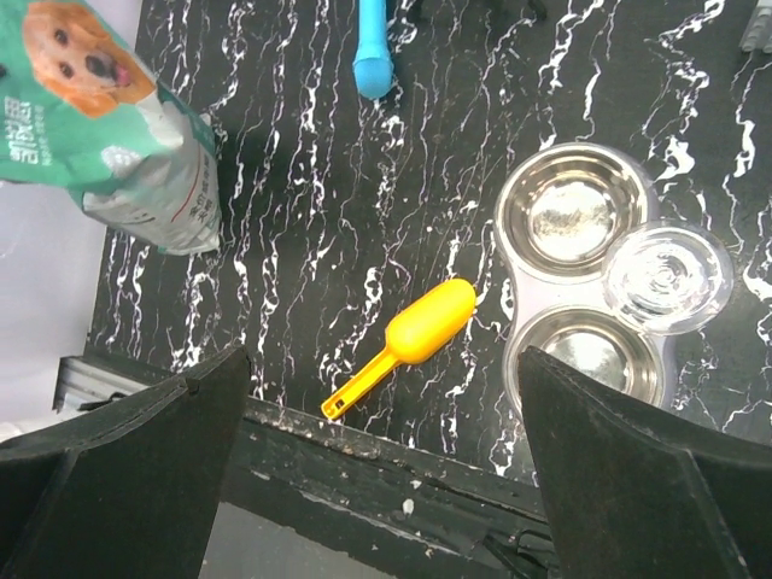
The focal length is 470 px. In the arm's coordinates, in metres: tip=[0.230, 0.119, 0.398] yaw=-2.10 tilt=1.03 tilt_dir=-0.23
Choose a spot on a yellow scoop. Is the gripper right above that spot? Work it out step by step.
Yellow scoop: pixel (436, 319)
Where the gripper would land: (548, 345)
Gap right in the picture ≈ -0.114 m
Gap up in the picture ≈ 0.029 m
Picture right, in the arm's axes = (cos(yaw), sin(yaw)) = (cos(-2.10), sin(-2.10)) = (-0.505, -0.863)
Picture up, in the arm's axes = (-sin(yaw), cos(yaw)) = (0.863, -0.505)
Move = gap right * picture right + gap up * picture up = -0.114 * (-0.505, -0.863) + 0.029 * (0.863, -0.505) = (0.083, 0.084) m
Target = tip + move = (0.230, 0.119) + (0.083, 0.084) = (0.313, 0.203) m
Length of the move = sqrt(0.083^2 + 0.084^2) = 0.118 m
Lined up (within 0.02 m)? 0.118 >= 0.02, so no
